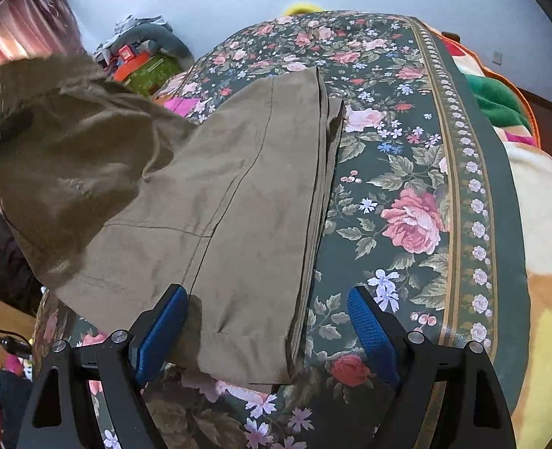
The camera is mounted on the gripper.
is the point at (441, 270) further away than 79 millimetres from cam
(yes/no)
Yes
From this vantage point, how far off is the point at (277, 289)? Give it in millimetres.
115 millimetres
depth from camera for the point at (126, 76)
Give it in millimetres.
1083 millimetres
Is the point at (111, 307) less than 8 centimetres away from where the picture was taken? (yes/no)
No
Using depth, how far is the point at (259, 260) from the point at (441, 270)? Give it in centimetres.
11.1 centimetres
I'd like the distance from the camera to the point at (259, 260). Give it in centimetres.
12.4 centimetres
